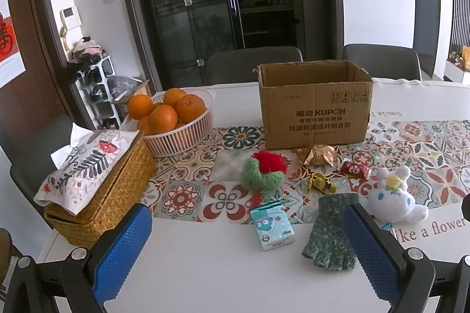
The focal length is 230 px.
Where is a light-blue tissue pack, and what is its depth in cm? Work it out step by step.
Location: (271, 222)
Opposite edges: (256, 230), (288, 219)
Span in the image = sqrt((288 - 256)^2 + (230 - 219)^2) = 34 px
True span: about 5.1 cm
Depth = focal length * true span / span in the image = 230 * 5.1 / 34 = 34.5 cm
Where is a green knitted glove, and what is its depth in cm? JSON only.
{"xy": [327, 248], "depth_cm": 28.8}
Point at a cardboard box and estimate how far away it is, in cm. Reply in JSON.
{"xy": [315, 102], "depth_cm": 43.8}
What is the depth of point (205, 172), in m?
0.490
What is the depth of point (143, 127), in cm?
56.2
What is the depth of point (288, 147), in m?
0.510
